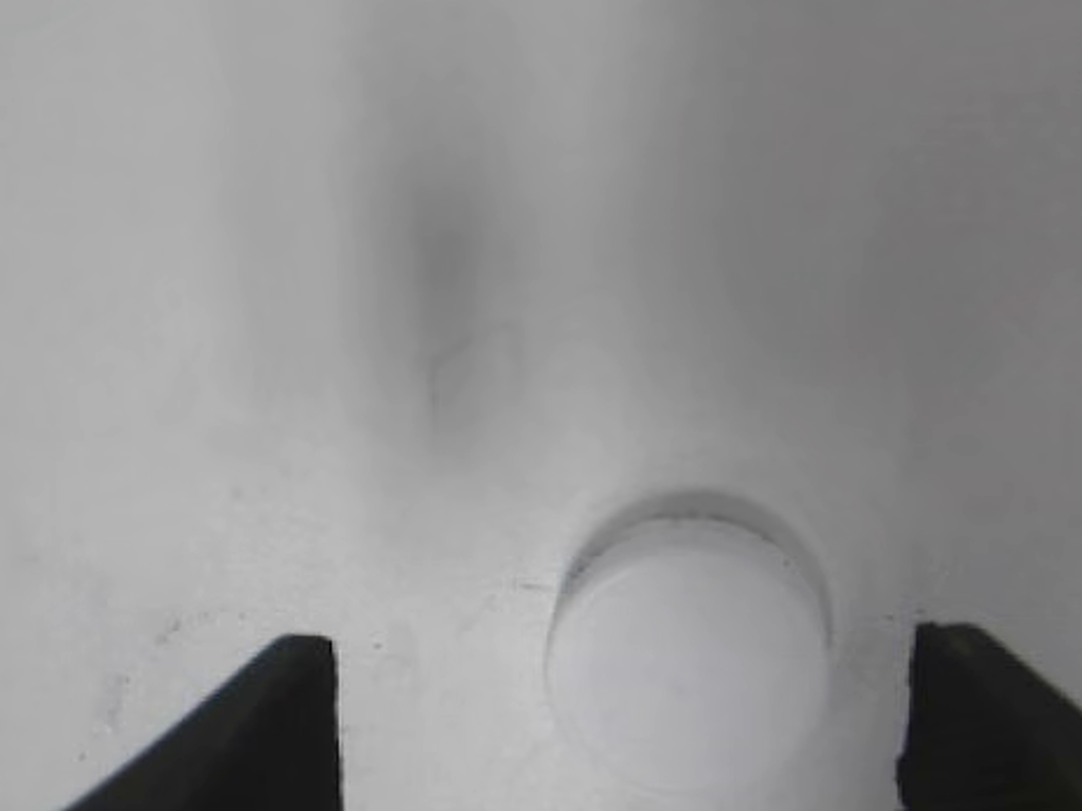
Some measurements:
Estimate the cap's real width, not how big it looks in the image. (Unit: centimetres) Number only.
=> 4.0
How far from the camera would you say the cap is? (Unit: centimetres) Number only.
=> 16.3
